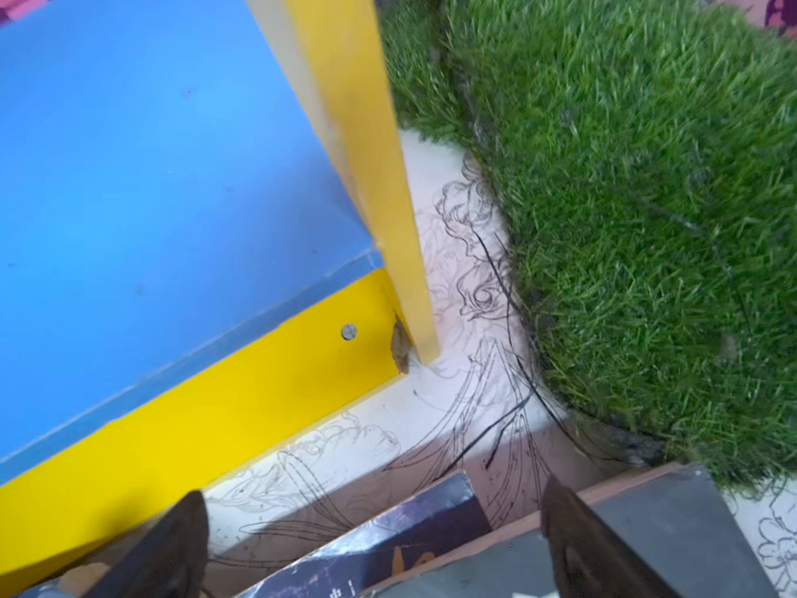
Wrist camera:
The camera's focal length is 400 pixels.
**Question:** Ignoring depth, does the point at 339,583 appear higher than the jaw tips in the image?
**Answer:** No.

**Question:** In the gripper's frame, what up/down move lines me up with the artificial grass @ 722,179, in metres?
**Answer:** The gripper should go 0.046 m up.

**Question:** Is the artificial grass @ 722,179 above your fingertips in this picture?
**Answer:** Yes.

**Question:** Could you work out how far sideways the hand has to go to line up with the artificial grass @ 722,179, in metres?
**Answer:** Approximately 0.163 m right.

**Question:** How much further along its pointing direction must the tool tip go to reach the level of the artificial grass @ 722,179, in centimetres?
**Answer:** Approximately 12.9 cm.

